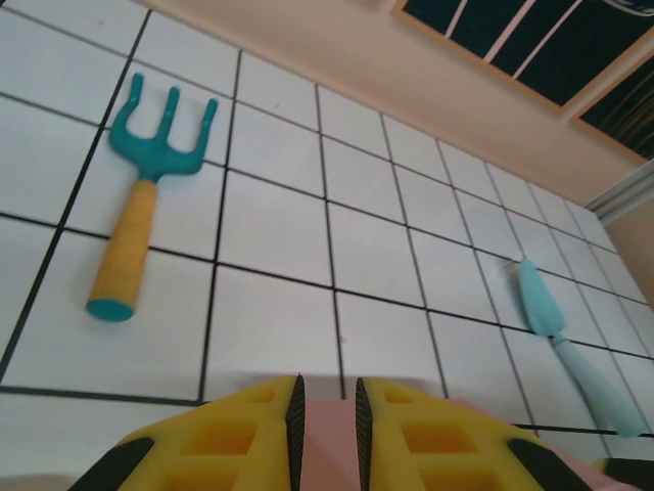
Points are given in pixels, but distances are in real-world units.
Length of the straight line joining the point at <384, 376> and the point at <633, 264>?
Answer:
About 66.7 cm
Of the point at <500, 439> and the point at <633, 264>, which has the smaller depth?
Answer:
The point at <500, 439>
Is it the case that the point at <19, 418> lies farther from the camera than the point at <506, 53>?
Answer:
No
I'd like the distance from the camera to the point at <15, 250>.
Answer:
About 23.3 cm
